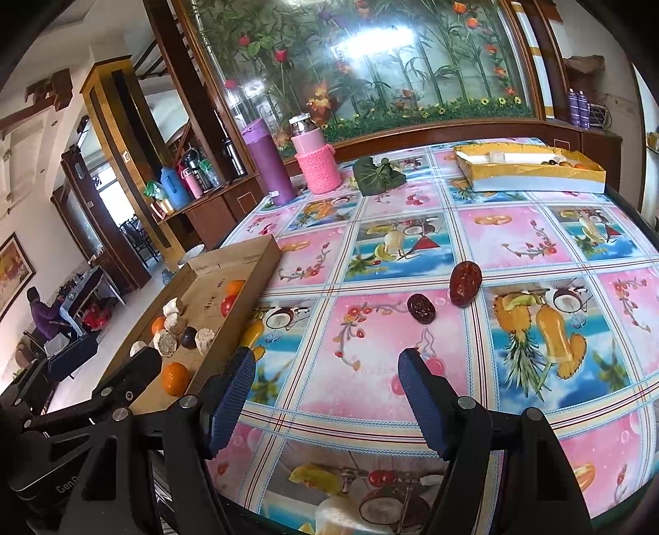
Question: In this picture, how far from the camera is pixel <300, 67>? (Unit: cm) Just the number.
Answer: 102.0

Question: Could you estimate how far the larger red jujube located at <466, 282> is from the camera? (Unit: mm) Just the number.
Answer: 187

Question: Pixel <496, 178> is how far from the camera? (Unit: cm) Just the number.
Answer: 29.8

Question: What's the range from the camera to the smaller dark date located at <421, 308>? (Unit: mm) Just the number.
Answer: 194

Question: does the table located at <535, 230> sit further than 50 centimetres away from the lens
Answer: Nope

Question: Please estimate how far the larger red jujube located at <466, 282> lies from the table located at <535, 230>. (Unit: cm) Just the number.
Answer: 15.8

